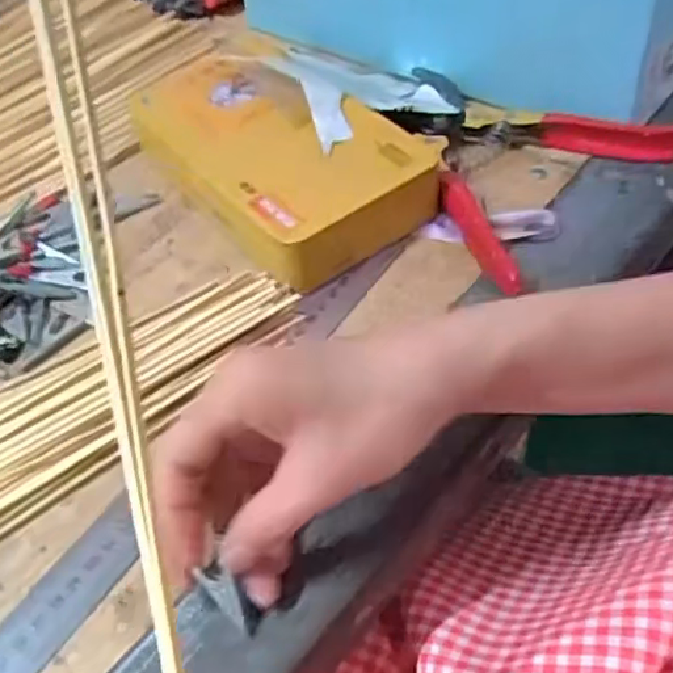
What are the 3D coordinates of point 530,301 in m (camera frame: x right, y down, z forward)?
(0.076, -0.013, 0.314)

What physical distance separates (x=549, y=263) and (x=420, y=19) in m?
0.18

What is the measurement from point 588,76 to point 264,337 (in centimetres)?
26.8

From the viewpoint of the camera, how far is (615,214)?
445 millimetres

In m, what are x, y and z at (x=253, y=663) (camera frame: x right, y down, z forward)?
(-0.032, 0.125, 0.300)

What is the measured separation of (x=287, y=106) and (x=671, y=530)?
12.05 inches

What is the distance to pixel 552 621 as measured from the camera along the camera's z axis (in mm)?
345

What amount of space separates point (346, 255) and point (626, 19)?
8.03 inches

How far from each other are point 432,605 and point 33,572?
17.9cm

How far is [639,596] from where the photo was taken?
1.076 feet

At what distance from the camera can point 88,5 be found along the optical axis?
0.62 m

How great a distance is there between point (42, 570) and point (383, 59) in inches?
15.03

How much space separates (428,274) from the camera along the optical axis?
429mm

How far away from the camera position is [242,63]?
491 mm

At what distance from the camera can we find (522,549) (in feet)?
1.37

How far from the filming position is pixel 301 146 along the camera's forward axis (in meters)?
0.44

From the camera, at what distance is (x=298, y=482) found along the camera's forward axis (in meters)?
0.28

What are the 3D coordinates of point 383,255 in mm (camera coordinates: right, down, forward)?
(25, -43, 431)
